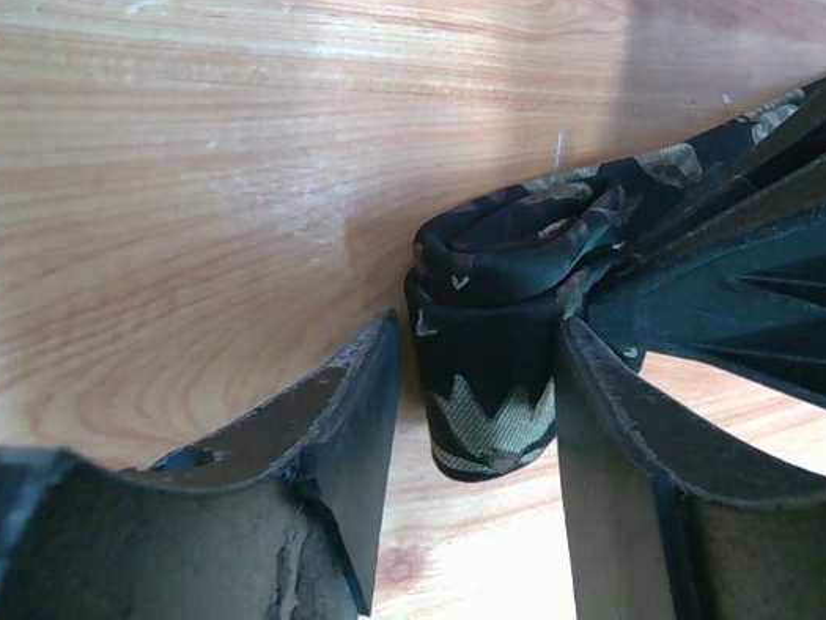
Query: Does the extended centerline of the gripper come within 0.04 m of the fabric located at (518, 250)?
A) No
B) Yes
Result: B) Yes
